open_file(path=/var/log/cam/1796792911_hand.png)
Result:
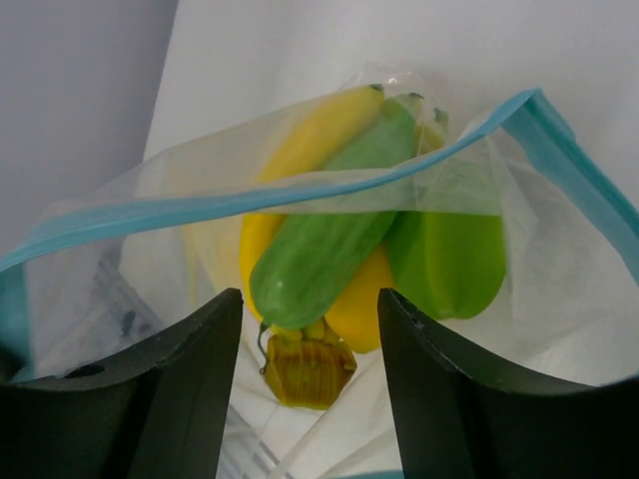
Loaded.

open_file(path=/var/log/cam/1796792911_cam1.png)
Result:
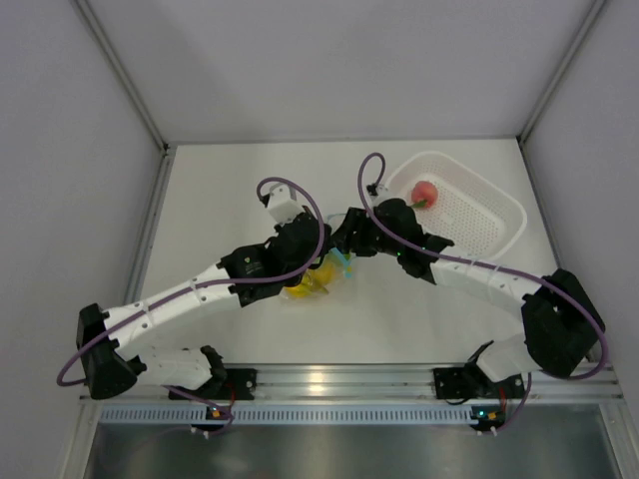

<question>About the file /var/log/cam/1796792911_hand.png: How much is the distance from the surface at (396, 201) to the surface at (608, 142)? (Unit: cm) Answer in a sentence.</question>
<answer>The 3D distance between the surface at (396, 201) and the surface at (608, 142) comes to 12.4 cm.</answer>
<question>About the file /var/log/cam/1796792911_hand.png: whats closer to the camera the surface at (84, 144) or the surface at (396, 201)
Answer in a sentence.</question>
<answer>Comparing the surface at (84, 144) with the surface at (396, 201), the nearer to the camera is the surface at (396, 201).</answer>
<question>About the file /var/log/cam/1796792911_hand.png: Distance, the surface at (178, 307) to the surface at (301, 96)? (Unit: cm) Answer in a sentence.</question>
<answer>A string stretched from the surface at (178, 307) to the surface at (301, 96) would measure 30.7 cm.</answer>
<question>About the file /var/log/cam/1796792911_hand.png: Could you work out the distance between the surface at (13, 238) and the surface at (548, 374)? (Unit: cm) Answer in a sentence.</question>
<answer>A straight line from the surface at (13, 238) to the surface at (548, 374) would be 69.8 cm long.</answer>
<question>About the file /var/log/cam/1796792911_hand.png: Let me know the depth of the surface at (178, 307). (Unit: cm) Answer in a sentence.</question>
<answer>The surface at (178, 307) has a depth from the camera of 50.3 cm.</answer>
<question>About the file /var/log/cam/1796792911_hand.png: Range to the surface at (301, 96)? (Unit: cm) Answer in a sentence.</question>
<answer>The surface at (301, 96) lies at roughly 36.9 cm from the camera.</answer>
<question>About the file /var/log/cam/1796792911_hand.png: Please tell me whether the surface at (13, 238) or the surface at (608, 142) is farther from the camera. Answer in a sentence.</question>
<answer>Measured from the camera, the farther of the surface at (13, 238) and the surface at (608, 142) is the surface at (13, 238).</answer>
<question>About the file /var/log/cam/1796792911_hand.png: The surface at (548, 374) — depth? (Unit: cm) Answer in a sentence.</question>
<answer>In camera coordinates, the surface at (548, 374) has a depth of 22.5 cm.</answer>
